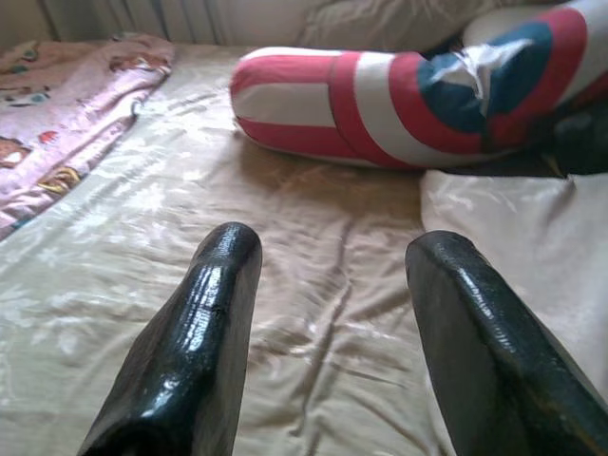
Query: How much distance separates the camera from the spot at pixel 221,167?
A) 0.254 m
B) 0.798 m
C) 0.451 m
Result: B
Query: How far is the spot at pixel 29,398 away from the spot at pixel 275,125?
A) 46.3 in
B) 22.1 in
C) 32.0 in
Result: B
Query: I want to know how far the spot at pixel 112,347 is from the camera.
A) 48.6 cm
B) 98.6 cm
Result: A
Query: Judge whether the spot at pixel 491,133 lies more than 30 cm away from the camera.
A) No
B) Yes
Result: B
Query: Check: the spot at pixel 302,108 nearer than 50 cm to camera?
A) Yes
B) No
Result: B
